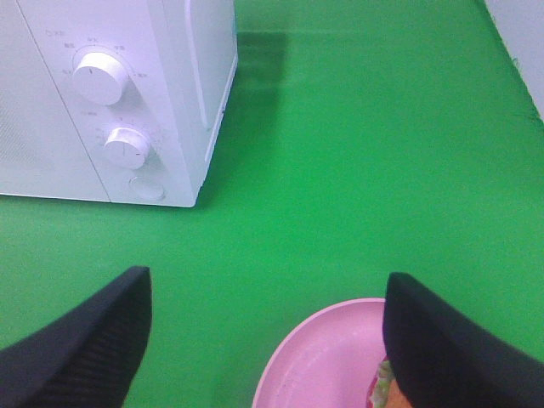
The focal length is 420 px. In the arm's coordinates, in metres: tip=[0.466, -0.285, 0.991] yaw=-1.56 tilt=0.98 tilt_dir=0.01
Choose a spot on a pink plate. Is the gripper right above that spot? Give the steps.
Pink plate: pixel (327, 361)
Spot straight below the gripper: below the picture
Gap right in the picture ≈ 0.051 m
Gap up in the picture ≈ 0.042 m
Picture right, in the arm's axes = (cos(yaw), sin(yaw)) = (cos(-1.56), sin(-1.56)) = (0.011, -1.000)
Picture up, in the arm's axes = (-sin(yaw), cos(yaw)) = (1.000, 0.011)
Move = gap right × picture right + gap up × picture up = 0.051 × (0.011, -1.000) + 0.042 × (1.000, 0.011) = (0.043, -0.051) m
Target = tip + move = (0.466, -0.285) + (0.043, -0.051) = (0.509, -0.336) m
Distance to move = √(0.043² + (-0.051)²) = 0.067 m
Lined up (within 0.02 m)? 0.067 ≥ 0.02, so no
